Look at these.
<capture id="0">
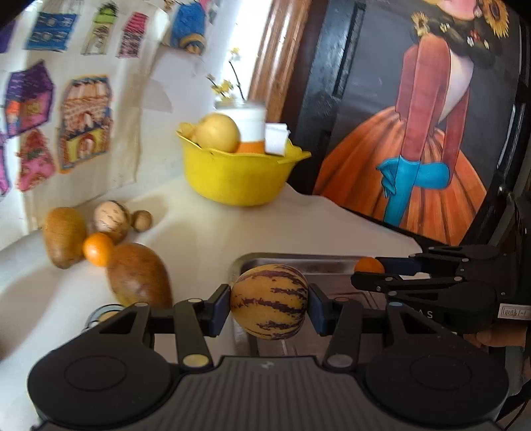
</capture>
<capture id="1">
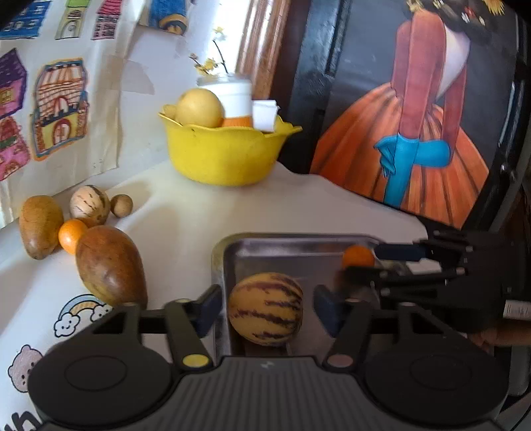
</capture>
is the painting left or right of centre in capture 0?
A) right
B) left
B)
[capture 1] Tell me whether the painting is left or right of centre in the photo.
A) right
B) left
A)
